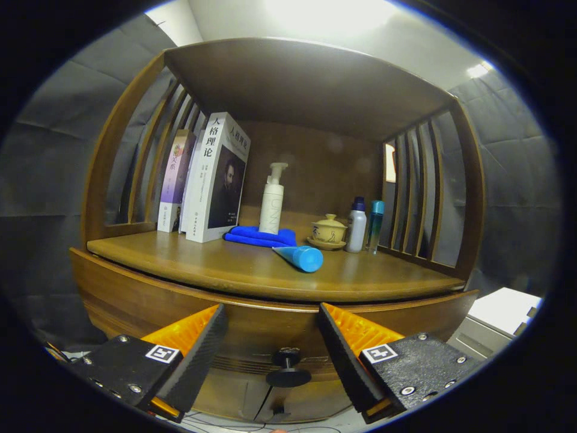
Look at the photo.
Question: From where this photo was taken, how far away is the wooden cabinet located at (278,180)? Reply in plain English.
Answer: That's 409 millimetres.

Question: how far away is the point at (425,312) from the wooden cabinet located at (278,180)
Reply in plain English.
Answer: Around 373 millimetres.

Question: What depth would a depth sensor at the camera report for the point at (347,187)? Reply in plain English.
Answer: 529 millimetres, roughly.

Question: What's the camera depth reading for the point at (182,153)? Reply in plain English.
Answer: 309 millimetres from the camera.

Question: which is nearer, the point at (225,172) or the point at (128,287)
Reply in plain English.
Answer: The point at (128,287) sits closer.

